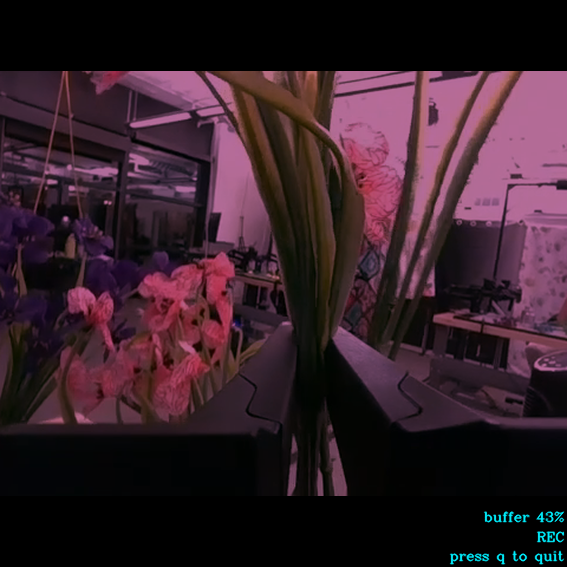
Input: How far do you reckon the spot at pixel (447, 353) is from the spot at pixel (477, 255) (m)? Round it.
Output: Approximately 1.0 meters.
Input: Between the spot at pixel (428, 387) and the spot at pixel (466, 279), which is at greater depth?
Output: The farther one is the spot at pixel (466, 279).
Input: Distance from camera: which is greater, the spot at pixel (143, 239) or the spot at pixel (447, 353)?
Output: The spot at pixel (143, 239) is farther.
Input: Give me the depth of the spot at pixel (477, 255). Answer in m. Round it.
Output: I'd say 3.2 meters.
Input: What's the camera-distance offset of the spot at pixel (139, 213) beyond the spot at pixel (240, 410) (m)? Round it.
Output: The spot at pixel (139, 213) sits 4.5 meters further back.
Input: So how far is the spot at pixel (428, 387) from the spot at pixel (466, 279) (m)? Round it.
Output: 3.5 meters
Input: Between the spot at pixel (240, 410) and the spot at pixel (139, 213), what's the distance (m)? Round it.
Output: Roughly 4.9 meters in a straight line.
